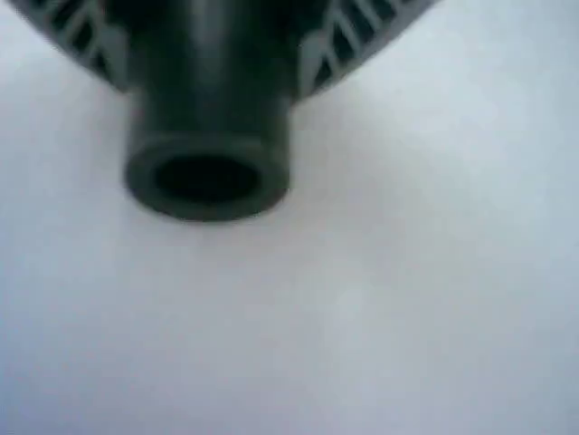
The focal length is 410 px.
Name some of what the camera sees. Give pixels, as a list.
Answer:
- black sleeve (208, 173)

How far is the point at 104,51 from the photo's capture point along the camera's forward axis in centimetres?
7.5
